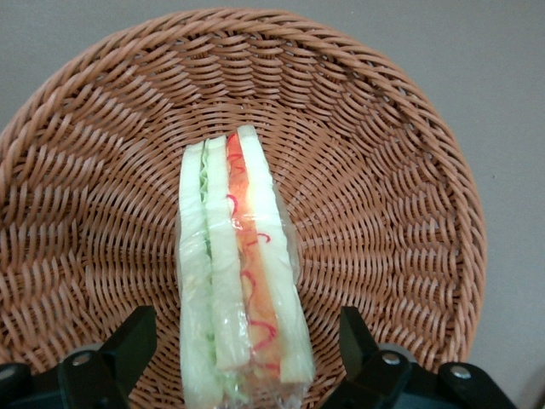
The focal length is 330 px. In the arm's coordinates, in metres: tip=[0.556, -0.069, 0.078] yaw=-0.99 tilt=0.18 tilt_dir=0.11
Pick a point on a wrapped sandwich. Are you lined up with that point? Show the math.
Wrapped sandwich: at (238, 273)
Spot straight below the gripper: (250, 314)
Error right in the picture ~ -0.005 m
Error up in the picture ~ 0.026 m
Picture right, in the arm's axes = (cos(yaw), sin(yaw)) = (cos(-0.99), sin(-0.99)) = (0.549, -0.836)
Picture up, in the arm's axes = (-sin(yaw), cos(yaw)) = (0.836, 0.549)
Move = error right * picture right + error up * picture up = -0.005 * (0.549, -0.836) + 0.026 * (0.836, 0.549) = (0.019, 0.018) m
Target = tip + move = (0.556, -0.069) + (0.019, 0.018) = (0.575, -0.051) m
Distance to move = sqrt(0.019**2 + 0.018**2) = 0.026 m
Lined up (within 0.02 m)? 0.026 >= 0.02, so no
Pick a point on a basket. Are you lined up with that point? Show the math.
Basket: at (384, 171)
Spot straight below the gripper: (250, 314)
Error right in the picture ~ 0.094 m
Error up in the picture ~ 0.077 m
Picture right, in the arm's axes = (cos(yaw), sin(yaw)) = (cos(-0.99), sin(-0.99)) = (0.549, -0.836)
Picture up, in the arm's axes = (-sin(yaw), cos(yaw)) = (0.836, 0.549)
Move = error right * picture right + error up * picture up = 0.094 * (0.549, -0.836) + 0.077 * (0.836, 0.549) = (0.116, -0.036) m
Target = tip + move = (0.556, -0.069) + (0.116, -0.036) = (0.672, -0.105) m
Distance to move = sqrt(0.116**2 + (-0.036)**2) = 0.121 m
Lined up (within 0.02 m)? 0.121 >= 0.02, so no
